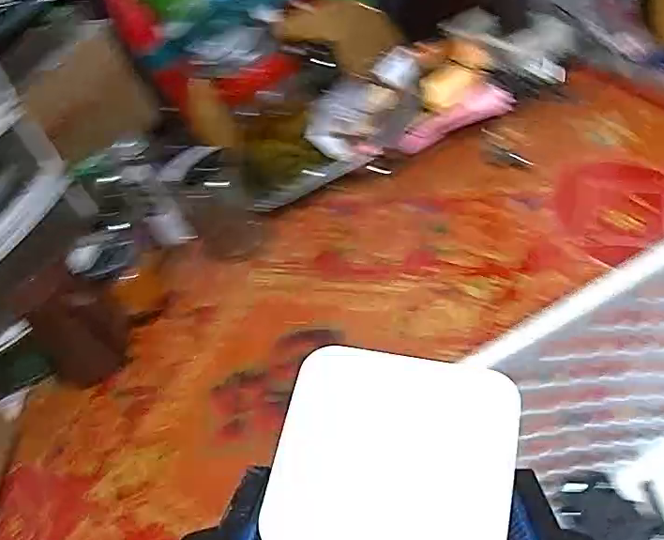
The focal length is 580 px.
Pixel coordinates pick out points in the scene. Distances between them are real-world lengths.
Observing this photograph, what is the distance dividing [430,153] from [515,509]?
0.62 meters

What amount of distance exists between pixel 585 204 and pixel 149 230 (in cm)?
52.8

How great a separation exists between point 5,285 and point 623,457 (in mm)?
690

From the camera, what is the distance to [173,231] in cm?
76.0

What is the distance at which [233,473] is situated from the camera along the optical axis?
0.44m

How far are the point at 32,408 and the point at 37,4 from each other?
76.9 centimetres

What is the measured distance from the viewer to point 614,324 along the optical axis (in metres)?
0.22

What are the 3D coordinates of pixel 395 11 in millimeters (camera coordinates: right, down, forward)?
(137, -620, 1289)

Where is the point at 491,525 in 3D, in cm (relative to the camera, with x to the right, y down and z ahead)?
(2.6, 4.1, 8.6)

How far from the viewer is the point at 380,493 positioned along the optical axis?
90 mm

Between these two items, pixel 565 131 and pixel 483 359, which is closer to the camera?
pixel 483 359

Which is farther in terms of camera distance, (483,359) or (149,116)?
(149,116)

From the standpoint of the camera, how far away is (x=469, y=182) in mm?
598

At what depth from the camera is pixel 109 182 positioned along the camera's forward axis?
2.312 ft

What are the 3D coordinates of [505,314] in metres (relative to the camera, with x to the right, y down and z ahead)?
(0.134, 0.033, 0.435)

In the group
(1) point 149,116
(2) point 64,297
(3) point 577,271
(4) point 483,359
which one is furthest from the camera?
(1) point 149,116

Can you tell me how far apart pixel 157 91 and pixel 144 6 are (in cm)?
26.5

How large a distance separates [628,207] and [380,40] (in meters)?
0.81

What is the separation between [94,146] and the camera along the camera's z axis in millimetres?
1089

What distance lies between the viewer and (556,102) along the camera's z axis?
25.60 inches

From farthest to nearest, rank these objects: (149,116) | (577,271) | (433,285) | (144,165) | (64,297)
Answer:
(149,116) > (144,165) > (64,297) > (433,285) > (577,271)

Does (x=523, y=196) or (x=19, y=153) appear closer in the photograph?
(x=523, y=196)

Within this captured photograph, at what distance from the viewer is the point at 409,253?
1.807 feet
